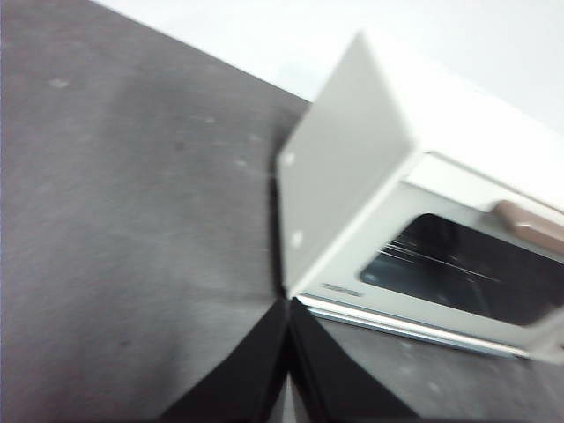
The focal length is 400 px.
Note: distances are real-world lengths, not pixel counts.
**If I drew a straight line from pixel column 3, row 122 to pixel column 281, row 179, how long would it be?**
About 269 millimeters.

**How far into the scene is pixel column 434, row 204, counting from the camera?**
About 275 millimeters.

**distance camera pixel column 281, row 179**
About 450 millimeters.

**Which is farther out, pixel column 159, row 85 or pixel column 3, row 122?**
Pixel column 159, row 85.

